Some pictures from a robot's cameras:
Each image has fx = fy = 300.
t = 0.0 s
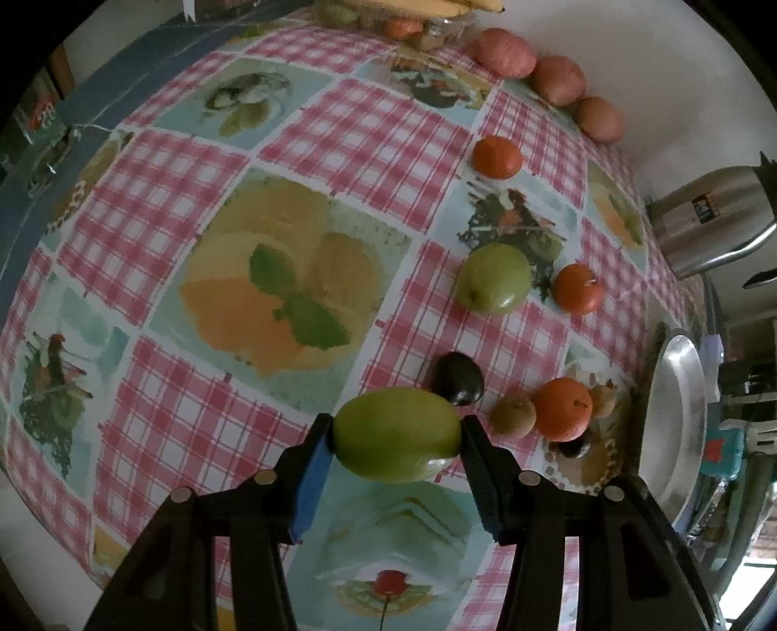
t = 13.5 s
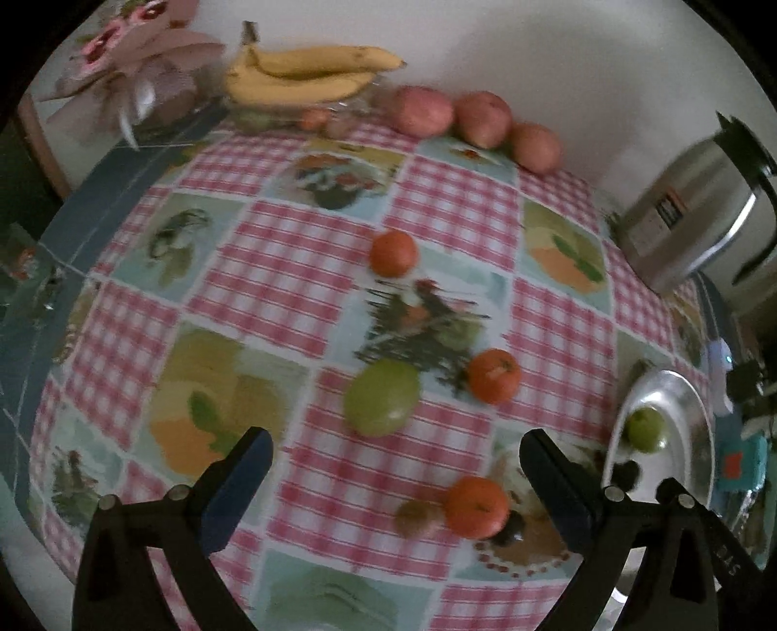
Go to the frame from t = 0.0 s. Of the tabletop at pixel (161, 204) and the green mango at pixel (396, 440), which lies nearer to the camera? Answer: green mango
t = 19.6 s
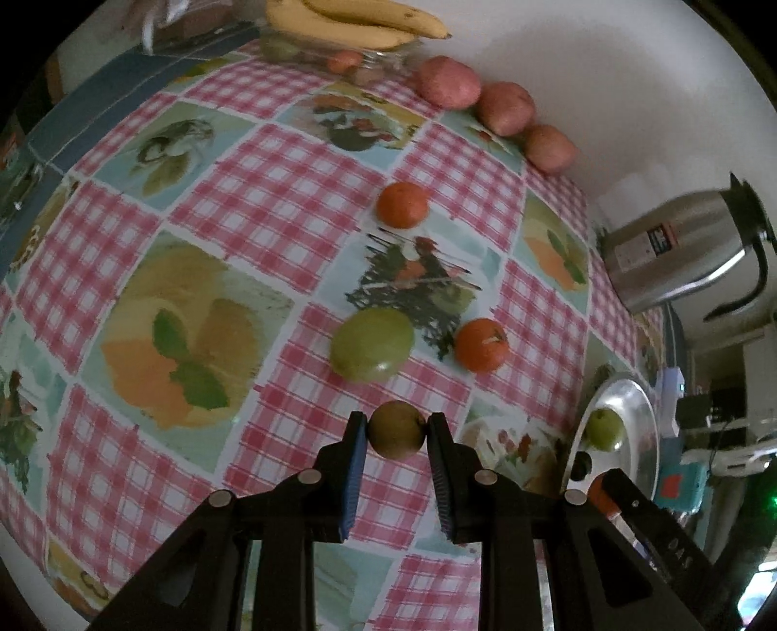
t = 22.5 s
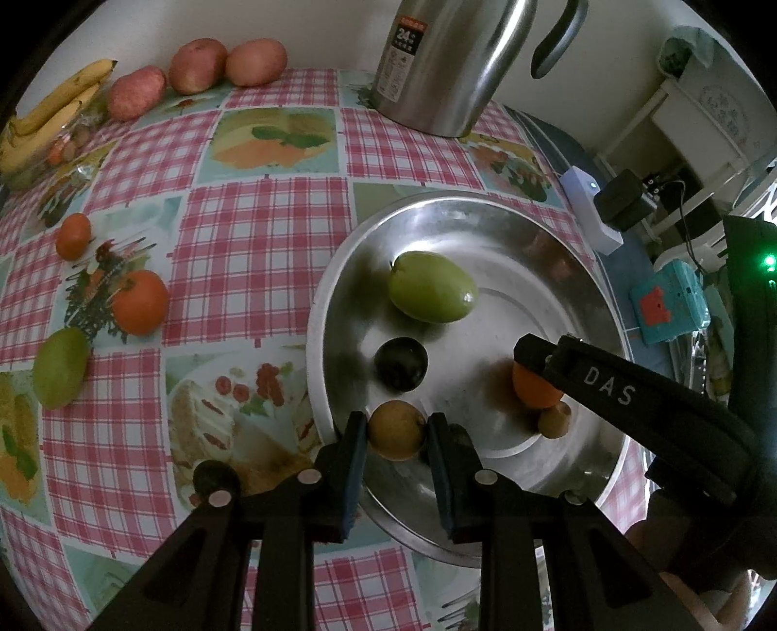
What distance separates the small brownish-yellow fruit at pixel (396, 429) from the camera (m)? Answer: 0.108
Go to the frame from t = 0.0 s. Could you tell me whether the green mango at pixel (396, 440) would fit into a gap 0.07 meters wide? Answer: Yes.
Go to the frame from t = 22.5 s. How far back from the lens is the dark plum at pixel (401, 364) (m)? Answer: 0.146
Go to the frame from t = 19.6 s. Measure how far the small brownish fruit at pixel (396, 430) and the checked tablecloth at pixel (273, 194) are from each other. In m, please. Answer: 0.176
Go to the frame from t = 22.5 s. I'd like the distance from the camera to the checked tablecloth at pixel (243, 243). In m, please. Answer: 0.162
